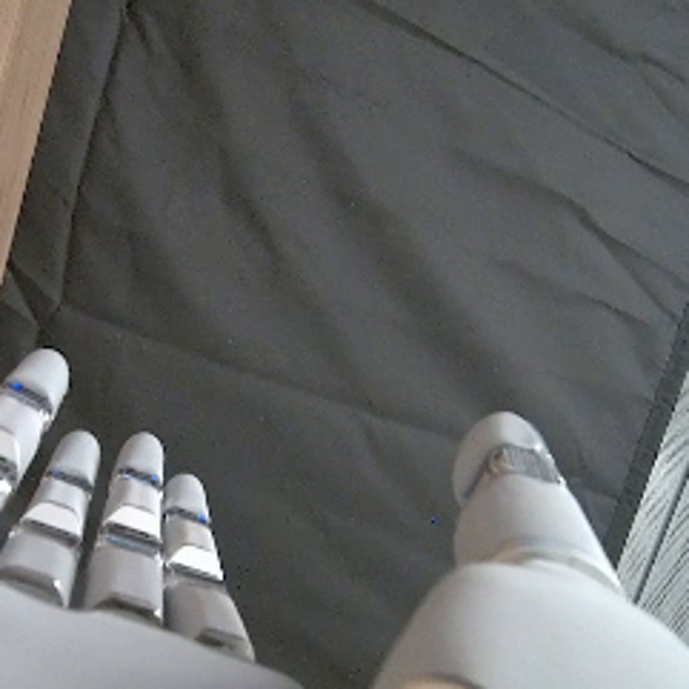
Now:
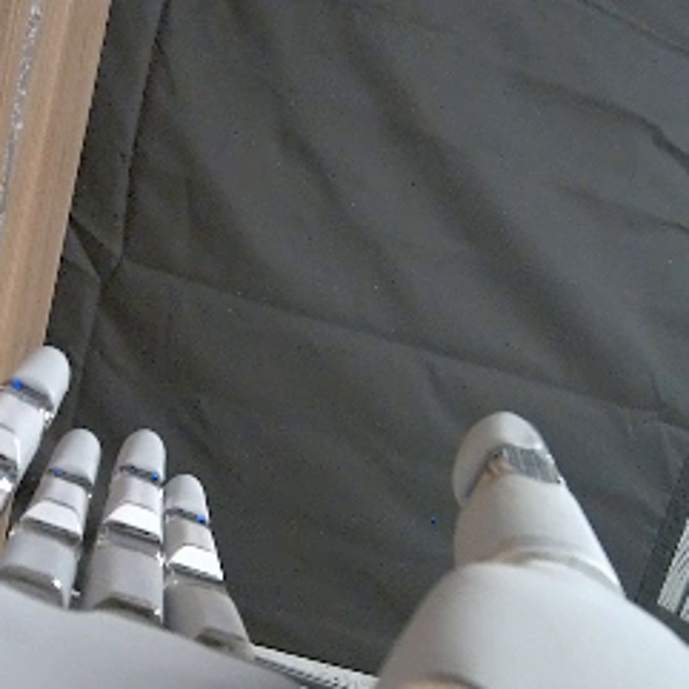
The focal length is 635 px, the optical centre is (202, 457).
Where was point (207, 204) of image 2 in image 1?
[149, 256]
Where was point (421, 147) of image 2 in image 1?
[361, 213]
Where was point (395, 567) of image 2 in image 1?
[329, 623]
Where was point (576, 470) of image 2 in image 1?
hidden
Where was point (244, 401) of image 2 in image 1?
[181, 453]
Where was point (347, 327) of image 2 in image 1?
[285, 383]
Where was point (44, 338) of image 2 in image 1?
out of view
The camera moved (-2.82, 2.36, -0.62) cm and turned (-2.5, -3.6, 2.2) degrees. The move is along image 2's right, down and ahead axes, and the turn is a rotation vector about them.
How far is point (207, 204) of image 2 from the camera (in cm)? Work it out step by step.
In image 1: (149, 256)
Lens distortion: small, but non-square pixels can throw off triangulation
Depth ≈ 68.3 cm
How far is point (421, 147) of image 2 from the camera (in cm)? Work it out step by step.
In image 1: (361, 213)
Lens distortion: small, but non-square pixels can throw off triangulation
Depth ≈ 69.9 cm
